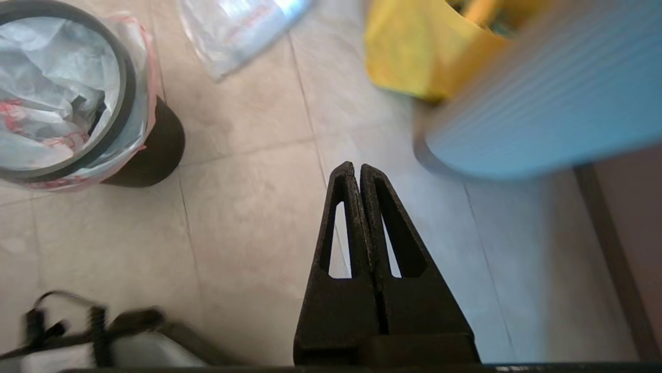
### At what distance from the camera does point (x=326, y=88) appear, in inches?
29.1 in.

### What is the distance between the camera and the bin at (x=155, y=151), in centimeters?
60.3 cm.

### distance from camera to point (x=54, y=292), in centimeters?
66.4 cm.

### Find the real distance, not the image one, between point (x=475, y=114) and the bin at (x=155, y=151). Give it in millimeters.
540 mm.

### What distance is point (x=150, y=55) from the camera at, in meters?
0.506 m.

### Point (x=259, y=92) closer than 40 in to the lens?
Yes.

